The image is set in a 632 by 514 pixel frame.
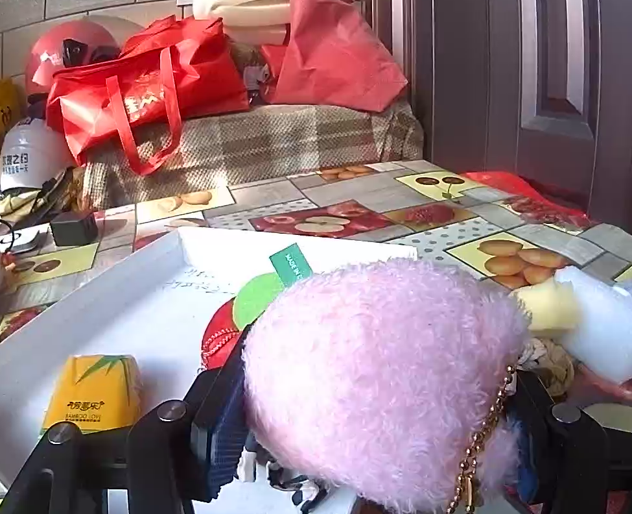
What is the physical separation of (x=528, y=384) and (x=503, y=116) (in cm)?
94.9

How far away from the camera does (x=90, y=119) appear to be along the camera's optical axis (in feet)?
2.063

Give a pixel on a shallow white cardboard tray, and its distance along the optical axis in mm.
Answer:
(67, 321), 269 mm

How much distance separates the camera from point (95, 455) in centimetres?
6.9

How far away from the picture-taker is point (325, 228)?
487 mm

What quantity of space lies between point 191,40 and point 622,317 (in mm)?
792

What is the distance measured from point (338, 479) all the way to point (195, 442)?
0.030 metres

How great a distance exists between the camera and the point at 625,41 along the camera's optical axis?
483mm

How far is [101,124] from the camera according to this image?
63.5 centimetres

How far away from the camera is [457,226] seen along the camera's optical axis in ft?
1.548

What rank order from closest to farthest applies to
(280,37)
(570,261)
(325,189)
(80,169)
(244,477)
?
(244,477), (570,261), (325,189), (80,169), (280,37)

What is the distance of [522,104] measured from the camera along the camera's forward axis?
79.2 cm

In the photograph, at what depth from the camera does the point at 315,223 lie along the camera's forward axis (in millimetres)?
506

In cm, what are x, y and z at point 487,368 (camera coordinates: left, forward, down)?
(-3.6, 7.8, 2.5)

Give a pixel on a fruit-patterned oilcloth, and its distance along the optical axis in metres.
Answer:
(502,256), 0.390 metres

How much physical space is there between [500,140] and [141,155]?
32.36 inches

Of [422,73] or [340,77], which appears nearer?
[340,77]

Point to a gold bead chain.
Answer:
(471, 459)

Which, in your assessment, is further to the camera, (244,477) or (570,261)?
(570,261)

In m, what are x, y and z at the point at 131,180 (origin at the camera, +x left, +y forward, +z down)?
(0.371, 0.729, -0.146)
